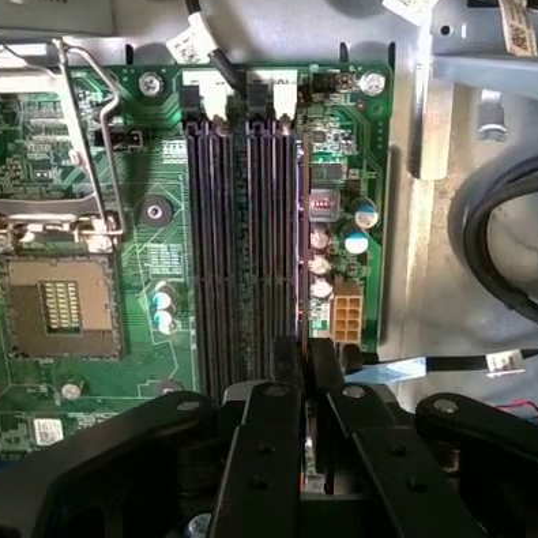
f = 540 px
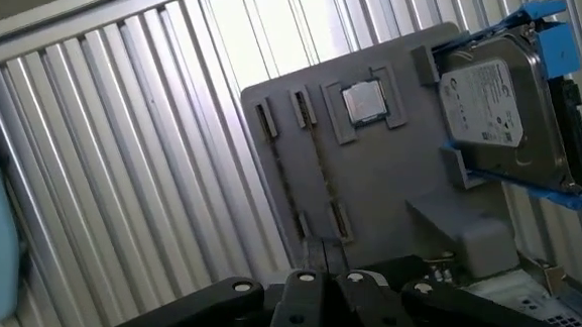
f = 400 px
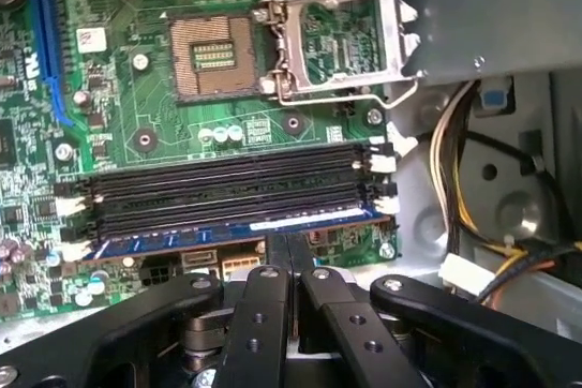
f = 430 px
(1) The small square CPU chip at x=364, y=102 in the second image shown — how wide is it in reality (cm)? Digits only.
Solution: 3.3
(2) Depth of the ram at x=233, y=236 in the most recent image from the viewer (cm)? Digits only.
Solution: 19.2
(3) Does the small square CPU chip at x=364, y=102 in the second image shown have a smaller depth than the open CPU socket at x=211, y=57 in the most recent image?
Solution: no
